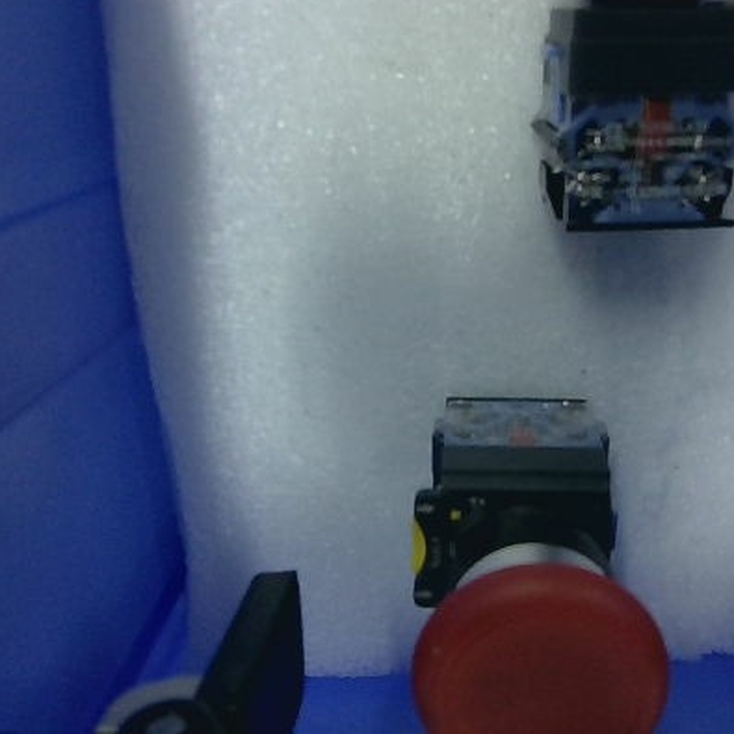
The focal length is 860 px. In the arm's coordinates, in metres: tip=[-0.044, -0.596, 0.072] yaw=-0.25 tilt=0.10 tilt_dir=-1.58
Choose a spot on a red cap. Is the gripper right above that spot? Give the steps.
Red cap: at (539, 649)
Going straight down, the gripper lands at: (530, 600)
Error right in the picture ≈ -0.002 m
Error up in the picture ≈ 0.013 m, after correcting for the viewing angle (in raw pixels, the point is below the landing spot)
Picture right, in the arm's axes = (cos(yaw), sin(yaw)) = (cos(-0.25), sin(-0.25)) = (0.969, -0.247)
Picture up, in the arm's axes = (-sin(yaw), cos(yaw)) = (0.247, 0.969)
Move = error right × picture right + error up × picture up = -0.002 × (0.969, -0.247) + 0.013 × (0.247, 0.969) = (0.001, 0.013) m
Goal = tip + move = (-0.044, -0.596) + (0.001, 0.013) = (-0.043, -0.583) m
Length of the move = √(0.001² + 0.013²) = 0.013 m
Lined up (within 0.02 m)? 0.013 < 0.02, so yes
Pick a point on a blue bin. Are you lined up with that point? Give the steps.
Blue bin: at (23, 547)
Going straight down, the gripper lands at: (530, 600)
Error right in the picture ≈ -0.088 m
Error up in the picture ≈ 0.018 m
Picture right, in the arm's axes = (cos(yaw), sin(yaw)) = (cos(-0.25), sin(-0.25)) = (0.969, -0.247)
Picture up, in the arm's axes = (-sin(yaw), cos(yaw)) = (0.247, 0.969)
Move = error right × picture right + error up × picture up = -0.088 × (0.969, -0.247) + 0.018 × (0.247, 0.969) = (-0.081, 0.039) m
Goal = tip + move = (-0.044, -0.596) + (-0.081, 0.039) = (-0.125, -0.557) m
Length of the move = √((-0.081)² + 0.039²) = 0.090 m
Lined up (within 0.02 m)? 0.090 ≥ 0.02, so no
